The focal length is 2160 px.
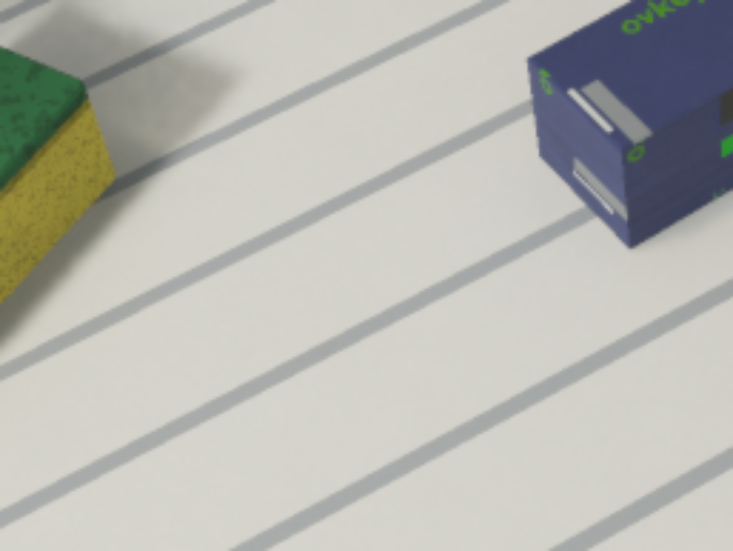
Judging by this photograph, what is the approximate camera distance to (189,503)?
1.822 feet

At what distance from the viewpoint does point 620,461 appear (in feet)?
1.78

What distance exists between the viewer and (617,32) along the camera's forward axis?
580 millimetres

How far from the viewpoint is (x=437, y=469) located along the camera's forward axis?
550mm

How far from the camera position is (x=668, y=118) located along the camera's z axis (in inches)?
21.95
